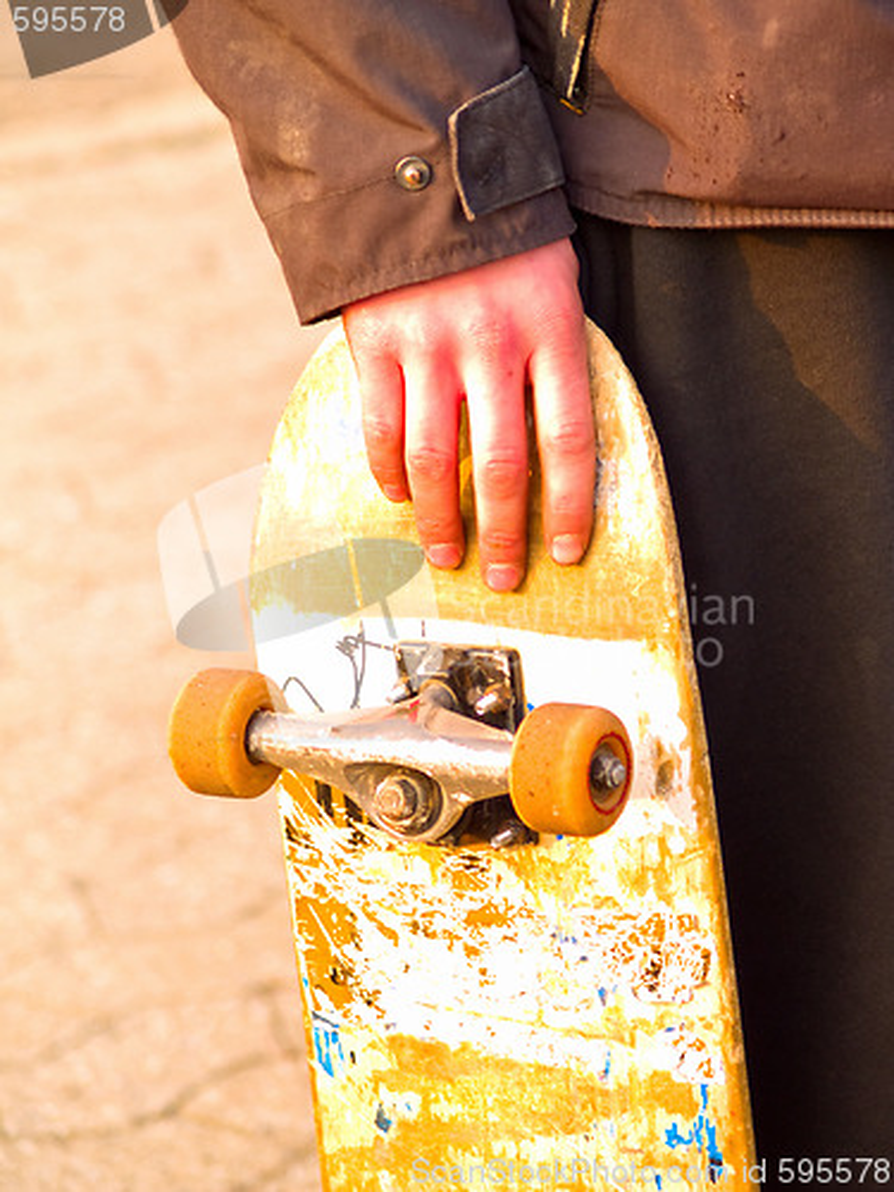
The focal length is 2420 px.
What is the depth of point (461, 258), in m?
0.98
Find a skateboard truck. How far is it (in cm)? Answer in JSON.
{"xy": [418, 747], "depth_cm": 101.4}
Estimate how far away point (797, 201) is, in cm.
98.0
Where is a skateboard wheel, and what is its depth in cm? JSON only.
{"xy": [570, 768], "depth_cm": 94.6}
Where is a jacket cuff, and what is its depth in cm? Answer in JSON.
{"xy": [408, 256], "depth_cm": 98.9}
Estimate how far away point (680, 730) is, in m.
1.03
